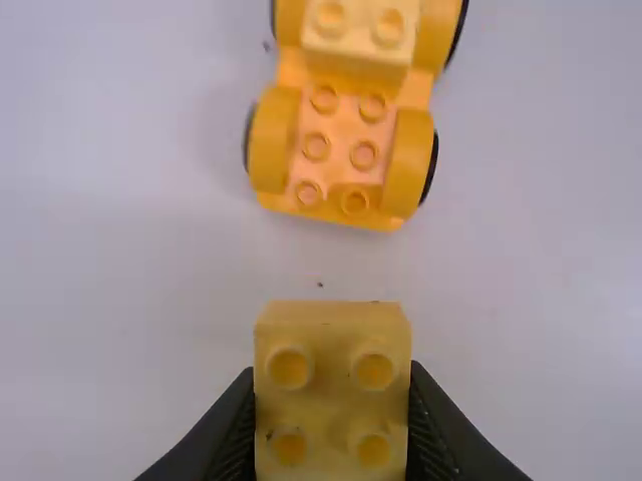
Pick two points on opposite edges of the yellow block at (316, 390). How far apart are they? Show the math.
Real span ≈ 3.1 cm
Endpoints: (254, 390), (408, 390)
Apparent span = 408 − 254 = 154 px
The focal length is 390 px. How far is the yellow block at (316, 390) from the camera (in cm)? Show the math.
Distance = focal length × real span ÷ apparent span = 390 × 3.1 ÷ 154 = 7.9 cm
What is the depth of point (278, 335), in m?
0.078
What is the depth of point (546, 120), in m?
0.146
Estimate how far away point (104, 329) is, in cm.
15.8
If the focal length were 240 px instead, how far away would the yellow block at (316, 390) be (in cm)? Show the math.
Distance = focal length × real span ÷ apparent span = 240 × 3.1 ÷ 154 = 4.8 cm
